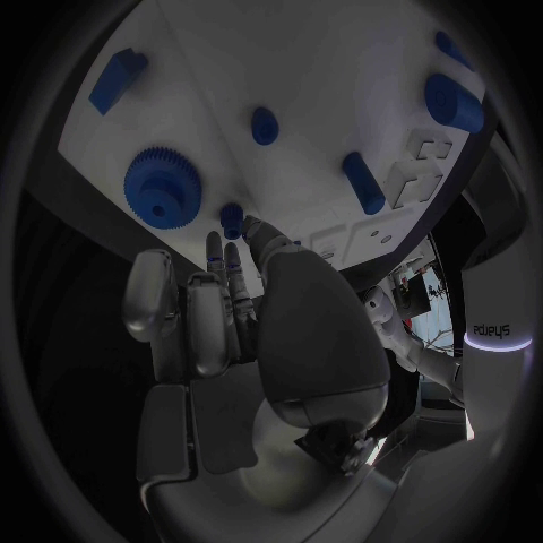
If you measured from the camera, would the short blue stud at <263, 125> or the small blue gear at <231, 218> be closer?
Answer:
short blue stud
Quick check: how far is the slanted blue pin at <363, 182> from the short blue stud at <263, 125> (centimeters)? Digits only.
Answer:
7.0
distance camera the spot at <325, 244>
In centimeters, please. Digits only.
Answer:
20.7
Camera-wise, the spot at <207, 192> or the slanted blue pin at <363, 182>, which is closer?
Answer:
slanted blue pin at <363, 182>
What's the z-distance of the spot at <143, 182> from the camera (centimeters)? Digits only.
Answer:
7.8
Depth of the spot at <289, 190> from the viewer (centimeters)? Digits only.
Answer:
11.4
